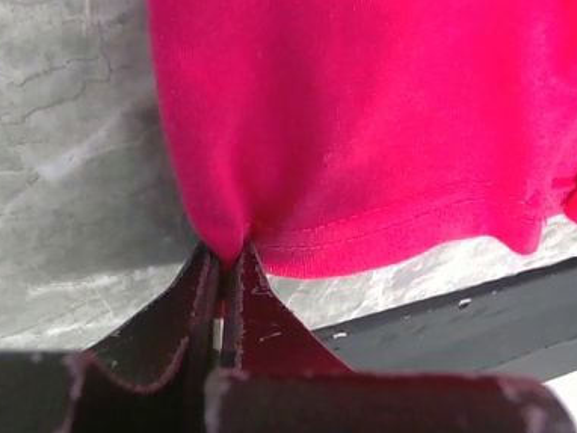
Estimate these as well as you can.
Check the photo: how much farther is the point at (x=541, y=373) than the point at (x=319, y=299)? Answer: approximately 5.2 in
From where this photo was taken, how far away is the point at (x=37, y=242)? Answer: approximately 4.9 in
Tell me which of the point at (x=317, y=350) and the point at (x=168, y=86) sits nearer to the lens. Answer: the point at (x=317, y=350)
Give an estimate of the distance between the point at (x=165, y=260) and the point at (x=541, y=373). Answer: approximately 9.8 in
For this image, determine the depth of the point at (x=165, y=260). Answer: approximately 5.8 in
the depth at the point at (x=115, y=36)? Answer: approximately 3.8 in
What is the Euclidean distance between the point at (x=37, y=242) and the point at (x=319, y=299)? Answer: approximately 3.6 in
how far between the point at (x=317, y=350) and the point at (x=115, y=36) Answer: approximately 2.4 in
